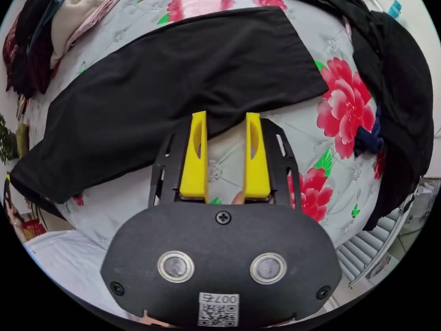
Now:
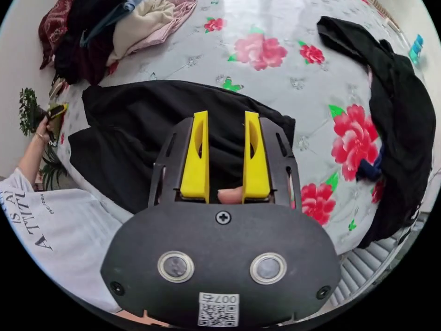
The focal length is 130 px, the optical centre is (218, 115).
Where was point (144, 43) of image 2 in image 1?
[77, 32]
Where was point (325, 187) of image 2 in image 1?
[315, 173]
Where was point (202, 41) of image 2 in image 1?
[133, 12]
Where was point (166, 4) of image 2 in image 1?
out of view
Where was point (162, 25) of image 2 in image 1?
[95, 9]
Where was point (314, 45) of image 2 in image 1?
out of view
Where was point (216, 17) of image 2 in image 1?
out of view
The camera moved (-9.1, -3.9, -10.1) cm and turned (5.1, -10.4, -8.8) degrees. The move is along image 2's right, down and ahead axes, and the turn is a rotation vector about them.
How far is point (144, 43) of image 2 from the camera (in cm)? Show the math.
Same point in image 1: (77, 32)
Lens distortion: too large to triangulate
Depth ≈ 43.0 cm
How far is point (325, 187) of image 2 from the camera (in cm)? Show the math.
Same point in image 1: (315, 173)
Lens distortion: too large to triangulate
Depth ≈ 24.5 cm
